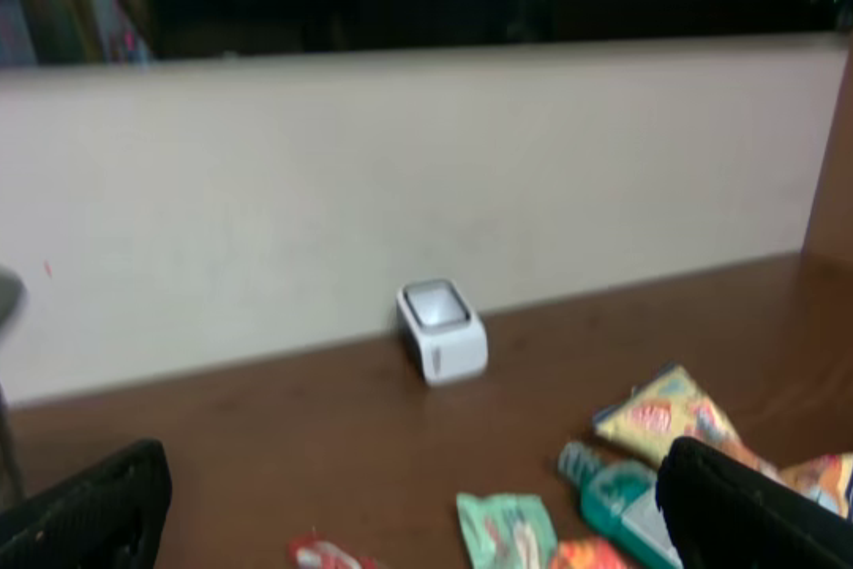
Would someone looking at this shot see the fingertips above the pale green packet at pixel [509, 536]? Yes.
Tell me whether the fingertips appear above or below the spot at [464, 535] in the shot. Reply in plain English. In the shot, the fingertips are above the spot at [464, 535].
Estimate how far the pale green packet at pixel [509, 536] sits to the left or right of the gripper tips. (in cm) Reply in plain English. The lateral move that lines the hand up with the pale green packet at pixel [509, 536] is 7.8cm to the right.
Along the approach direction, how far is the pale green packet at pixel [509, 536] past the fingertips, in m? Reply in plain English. The forward distance from the fingertips along the tool axis to the pale green packet at pixel [509, 536] is 0.200m.
